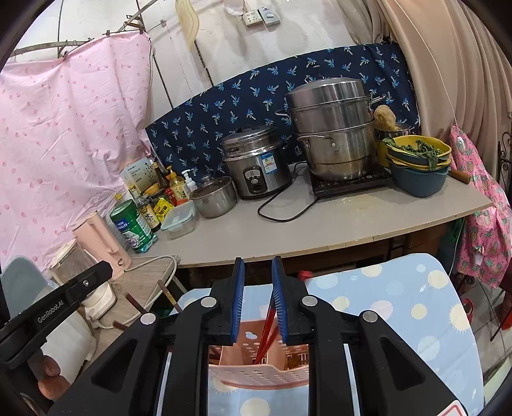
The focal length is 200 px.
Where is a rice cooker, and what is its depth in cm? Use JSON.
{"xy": [258, 168], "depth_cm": 70.0}
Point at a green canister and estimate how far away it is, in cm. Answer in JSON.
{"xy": [125, 215], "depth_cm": 64.6}
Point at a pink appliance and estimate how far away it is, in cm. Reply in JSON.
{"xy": [93, 234], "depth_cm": 49.1}
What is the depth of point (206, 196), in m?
0.726
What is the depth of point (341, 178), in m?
0.588
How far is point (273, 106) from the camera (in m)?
0.813
